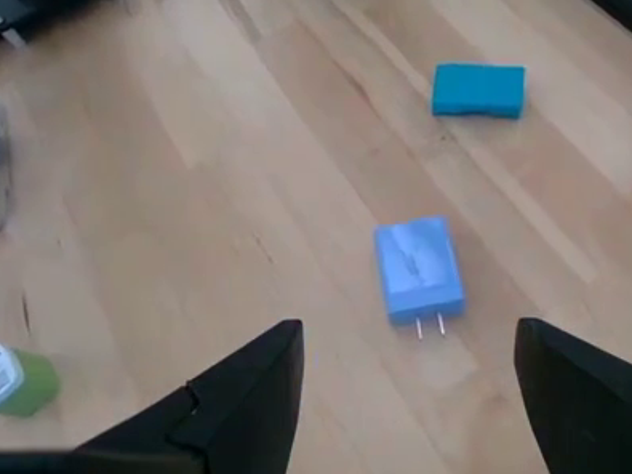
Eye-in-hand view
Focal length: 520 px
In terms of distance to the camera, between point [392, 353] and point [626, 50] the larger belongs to point [626, 50].
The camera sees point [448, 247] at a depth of 301 mm.
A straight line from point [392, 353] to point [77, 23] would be 429 mm long.
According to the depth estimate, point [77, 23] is 510 mm from the camera.
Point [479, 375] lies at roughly 290 mm from the camera.
